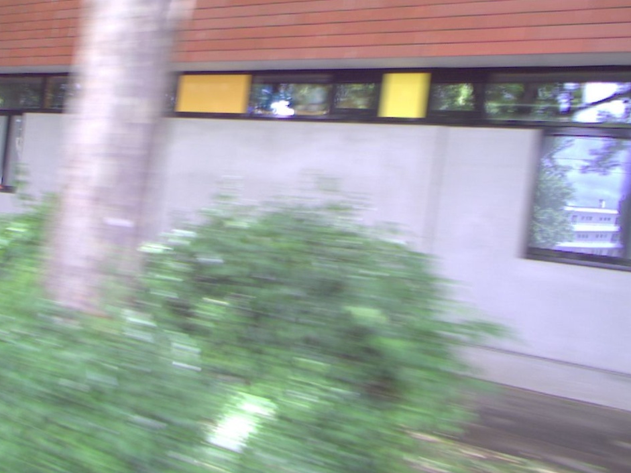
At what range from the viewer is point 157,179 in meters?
3.32

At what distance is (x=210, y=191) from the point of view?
10355mm

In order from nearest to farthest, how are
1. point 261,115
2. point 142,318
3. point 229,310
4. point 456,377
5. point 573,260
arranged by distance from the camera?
point 142,318 < point 229,310 < point 456,377 < point 573,260 < point 261,115

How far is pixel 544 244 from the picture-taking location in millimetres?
8554

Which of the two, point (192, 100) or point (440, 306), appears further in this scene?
point (192, 100)

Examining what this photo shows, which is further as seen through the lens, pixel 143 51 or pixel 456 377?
pixel 456 377

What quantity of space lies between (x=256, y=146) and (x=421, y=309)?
668cm

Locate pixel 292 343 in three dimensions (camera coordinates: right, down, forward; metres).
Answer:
(-0.14, 0.60, 3.86)

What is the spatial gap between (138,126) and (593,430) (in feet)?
18.3

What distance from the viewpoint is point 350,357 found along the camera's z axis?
12.7 ft

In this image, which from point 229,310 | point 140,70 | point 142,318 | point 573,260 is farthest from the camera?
point 573,260

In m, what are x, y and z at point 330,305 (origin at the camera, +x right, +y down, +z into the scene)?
(0.08, 0.39, 3.88)

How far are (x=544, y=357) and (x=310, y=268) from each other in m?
5.28

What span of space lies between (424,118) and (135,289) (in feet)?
21.6

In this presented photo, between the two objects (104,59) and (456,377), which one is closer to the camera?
(104,59)

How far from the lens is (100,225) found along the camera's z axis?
3171 millimetres

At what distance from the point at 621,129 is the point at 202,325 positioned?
21.3 ft

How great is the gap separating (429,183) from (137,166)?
20.5 ft

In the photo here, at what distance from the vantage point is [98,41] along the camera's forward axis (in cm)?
320

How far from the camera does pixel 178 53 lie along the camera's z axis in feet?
11.4

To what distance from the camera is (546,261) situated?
27.5 feet

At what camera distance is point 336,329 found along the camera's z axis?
12.4 ft

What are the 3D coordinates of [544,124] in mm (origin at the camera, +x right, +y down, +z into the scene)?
(2737, -1305, 8561)
